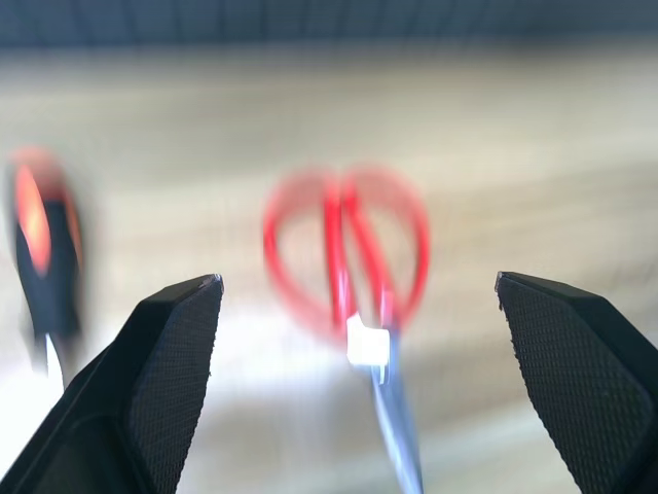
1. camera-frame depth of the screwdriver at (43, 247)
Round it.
19 cm
